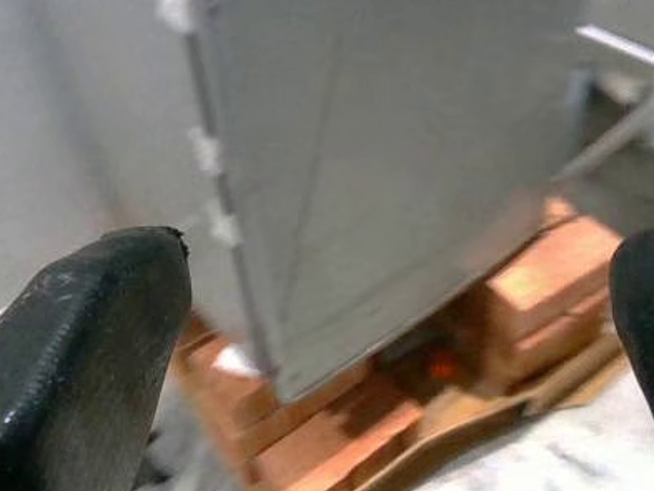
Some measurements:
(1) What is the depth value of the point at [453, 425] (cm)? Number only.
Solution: 86.8
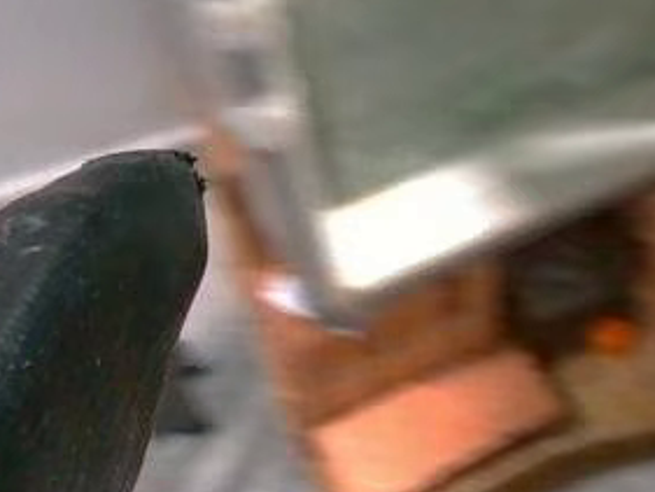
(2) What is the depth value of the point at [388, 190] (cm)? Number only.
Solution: 79.4
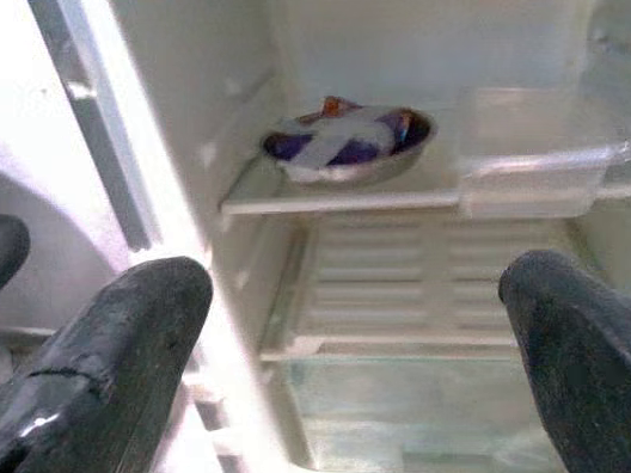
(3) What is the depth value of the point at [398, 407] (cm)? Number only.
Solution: 50.0
